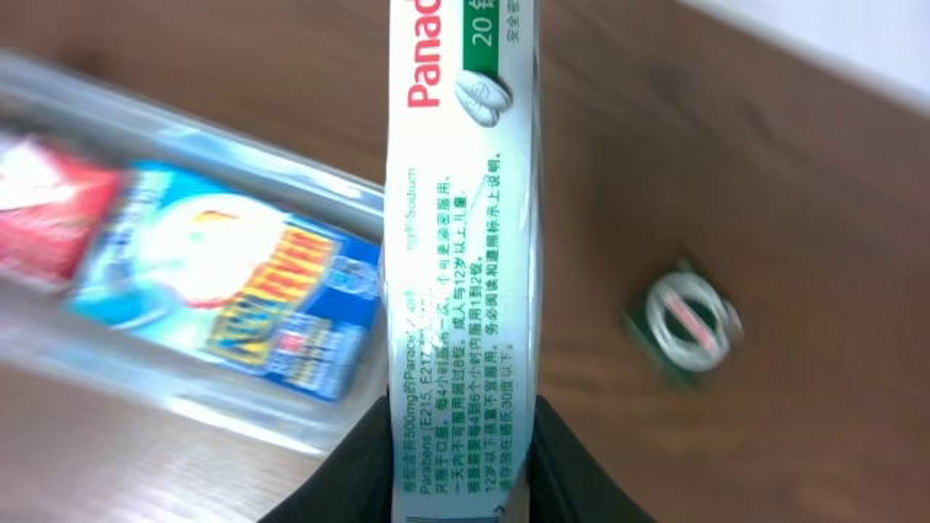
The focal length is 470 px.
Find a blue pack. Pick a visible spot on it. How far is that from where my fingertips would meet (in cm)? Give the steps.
Where the fingertips would meet: pixel (459, 432), depth ≈ 9.5 cm
Blue pack: pixel (221, 276), depth ≈ 29.1 cm
Forward = object depth - fingertip depth = 29.1 - 9.5 = 19.6 cm
Right of the fingertips ≈ -14.8 cm
Down from the fingertips ≈ -2.4 cm
Straight-line distance = √(forward² + right² + down²) = √(19.6² + (-14.8)² + (-2.4)²) = 24.7 cm
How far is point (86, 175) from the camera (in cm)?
28.7
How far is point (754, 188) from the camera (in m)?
0.375
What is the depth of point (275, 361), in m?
0.284
